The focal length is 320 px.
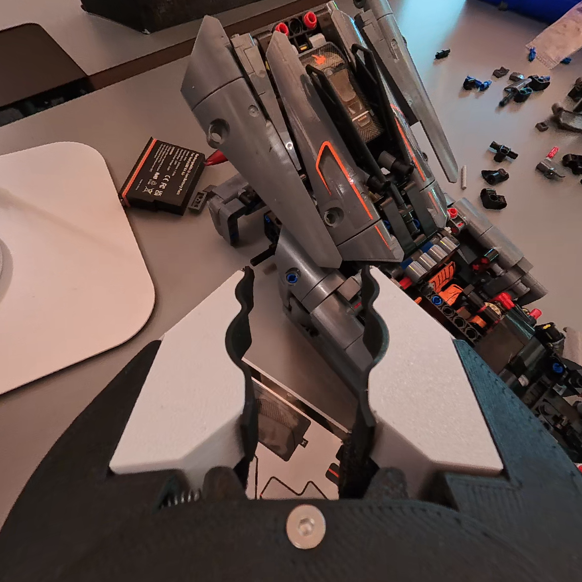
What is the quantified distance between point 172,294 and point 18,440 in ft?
0.336

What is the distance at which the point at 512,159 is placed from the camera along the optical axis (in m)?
0.270

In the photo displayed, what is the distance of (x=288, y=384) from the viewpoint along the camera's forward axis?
18.1 centimetres

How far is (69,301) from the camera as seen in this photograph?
195 millimetres

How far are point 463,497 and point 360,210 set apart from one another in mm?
114

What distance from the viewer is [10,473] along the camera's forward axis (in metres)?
0.158

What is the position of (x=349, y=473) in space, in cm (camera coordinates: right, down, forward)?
(3.0, 9.2, 15.6)

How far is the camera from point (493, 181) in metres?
0.251

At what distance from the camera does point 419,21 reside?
0.358 metres

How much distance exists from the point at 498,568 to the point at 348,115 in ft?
0.469

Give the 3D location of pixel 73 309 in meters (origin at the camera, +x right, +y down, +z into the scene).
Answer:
(-0.124, 0.012, 0.193)

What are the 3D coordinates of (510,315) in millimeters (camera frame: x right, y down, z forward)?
(116, 13, 161)

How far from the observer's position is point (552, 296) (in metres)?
0.212

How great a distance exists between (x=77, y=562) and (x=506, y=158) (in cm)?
34.7

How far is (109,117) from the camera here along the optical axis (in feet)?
0.879

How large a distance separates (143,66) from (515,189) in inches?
13.23

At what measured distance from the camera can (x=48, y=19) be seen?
1.051 ft

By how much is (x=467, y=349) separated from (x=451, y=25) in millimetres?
432
